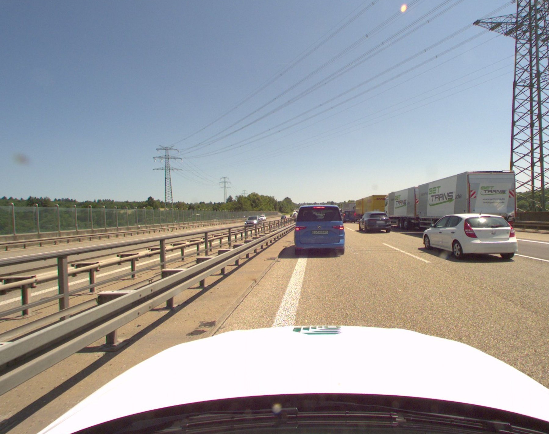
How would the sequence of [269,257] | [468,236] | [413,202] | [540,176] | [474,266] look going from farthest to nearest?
[540,176], [413,202], [269,257], [468,236], [474,266]

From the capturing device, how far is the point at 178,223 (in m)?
54.1

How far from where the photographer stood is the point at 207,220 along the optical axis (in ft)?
222

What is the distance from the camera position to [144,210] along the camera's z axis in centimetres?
4416

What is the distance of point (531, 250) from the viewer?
33.5 feet

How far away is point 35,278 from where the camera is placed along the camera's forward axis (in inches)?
201

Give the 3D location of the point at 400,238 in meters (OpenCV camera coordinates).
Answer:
(7.61, 1.28, 16.78)

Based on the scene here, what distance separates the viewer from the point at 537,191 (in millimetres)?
51126

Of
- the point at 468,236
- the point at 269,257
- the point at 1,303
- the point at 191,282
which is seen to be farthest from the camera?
the point at 269,257

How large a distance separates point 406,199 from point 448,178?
8256mm

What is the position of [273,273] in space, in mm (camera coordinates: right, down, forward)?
(24, 1475, 7927)

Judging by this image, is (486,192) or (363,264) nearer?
(363,264)

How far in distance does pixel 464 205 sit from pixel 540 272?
938 cm

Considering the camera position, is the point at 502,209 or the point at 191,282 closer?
the point at 191,282

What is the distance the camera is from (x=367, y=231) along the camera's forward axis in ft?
73.9

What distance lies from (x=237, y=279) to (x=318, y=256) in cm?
438

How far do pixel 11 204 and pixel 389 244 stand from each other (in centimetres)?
2879

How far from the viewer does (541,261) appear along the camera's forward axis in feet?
25.6

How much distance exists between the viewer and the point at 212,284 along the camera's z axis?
252 inches

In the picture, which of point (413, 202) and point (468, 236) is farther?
point (413, 202)

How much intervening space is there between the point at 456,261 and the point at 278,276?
222 inches

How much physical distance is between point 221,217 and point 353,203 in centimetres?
3363

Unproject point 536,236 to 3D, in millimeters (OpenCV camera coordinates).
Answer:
(15156, 1162, 15217)
